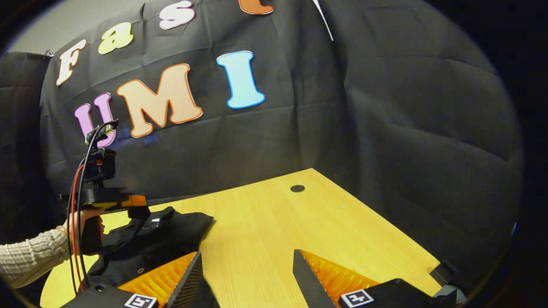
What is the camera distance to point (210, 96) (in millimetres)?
760

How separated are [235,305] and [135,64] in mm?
1077

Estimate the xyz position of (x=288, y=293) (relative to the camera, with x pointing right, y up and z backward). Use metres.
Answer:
(0.041, -0.280, -0.265)

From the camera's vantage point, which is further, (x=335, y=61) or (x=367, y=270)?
(x=335, y=61)

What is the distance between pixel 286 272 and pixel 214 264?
165mm

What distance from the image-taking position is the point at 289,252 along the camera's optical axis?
0.377 metres

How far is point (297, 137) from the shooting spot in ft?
2.901

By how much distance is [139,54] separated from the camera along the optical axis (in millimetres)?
637

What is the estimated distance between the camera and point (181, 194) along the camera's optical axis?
2.656 ft

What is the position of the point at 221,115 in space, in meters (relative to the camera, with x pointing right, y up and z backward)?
(-0.214, 0.191, -0.788)

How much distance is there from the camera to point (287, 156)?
89.2cm

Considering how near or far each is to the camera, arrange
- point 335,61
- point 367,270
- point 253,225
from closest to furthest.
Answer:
1. point 367,270
2. point 253,225
3. point 335,61

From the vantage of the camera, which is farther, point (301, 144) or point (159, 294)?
point (301, 144)

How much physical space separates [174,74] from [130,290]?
34.72 inches

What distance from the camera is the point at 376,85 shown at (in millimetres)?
726

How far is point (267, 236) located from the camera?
442mm

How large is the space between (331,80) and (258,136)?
0.483 metres

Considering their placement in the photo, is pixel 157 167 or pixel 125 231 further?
pixel 157 167

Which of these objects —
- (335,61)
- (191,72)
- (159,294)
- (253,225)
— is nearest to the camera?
(159,294)

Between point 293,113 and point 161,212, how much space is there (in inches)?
28.07

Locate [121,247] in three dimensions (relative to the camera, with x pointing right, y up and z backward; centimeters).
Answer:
(-43.5, -29.0, -36.1)

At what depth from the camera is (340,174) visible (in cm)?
99.0

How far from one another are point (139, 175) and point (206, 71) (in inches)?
24.49
